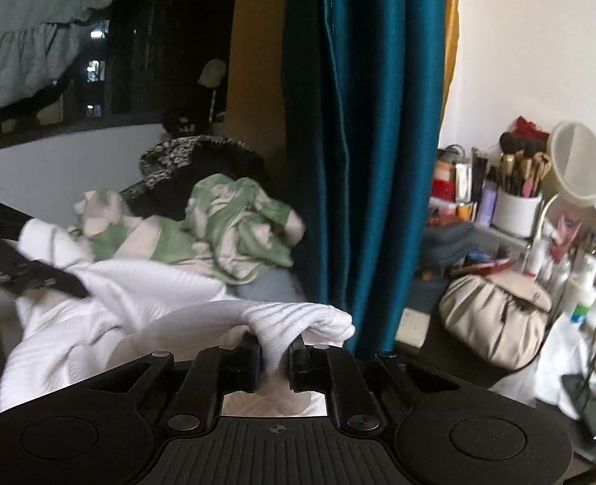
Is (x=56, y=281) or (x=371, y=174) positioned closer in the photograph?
(x=56, y=281)

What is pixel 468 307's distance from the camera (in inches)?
17.04

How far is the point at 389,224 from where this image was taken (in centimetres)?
36.0

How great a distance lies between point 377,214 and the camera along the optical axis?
337mm

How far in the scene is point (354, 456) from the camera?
4.4 centimetres

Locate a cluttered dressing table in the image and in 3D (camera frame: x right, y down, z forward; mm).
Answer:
(444,343), at (240, 160, 437)

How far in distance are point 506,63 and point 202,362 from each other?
99.1 cm

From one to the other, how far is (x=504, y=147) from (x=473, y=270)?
0.338 m

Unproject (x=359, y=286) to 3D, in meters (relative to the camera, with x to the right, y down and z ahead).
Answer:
(0.078, 0.055, 0.381)

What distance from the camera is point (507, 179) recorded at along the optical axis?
1.905 ft

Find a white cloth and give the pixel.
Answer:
(133, 302)

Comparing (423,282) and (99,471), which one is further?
(423,282)

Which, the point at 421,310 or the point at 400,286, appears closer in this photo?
the point at 400,286

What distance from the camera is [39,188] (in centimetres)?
101.6

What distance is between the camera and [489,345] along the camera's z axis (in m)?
0.380

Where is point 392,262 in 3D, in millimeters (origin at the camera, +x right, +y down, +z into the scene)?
(120, 24, 375)

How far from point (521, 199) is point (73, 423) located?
761 mm

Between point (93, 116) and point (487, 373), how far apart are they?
1.687 metres

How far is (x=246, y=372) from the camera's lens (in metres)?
0.086
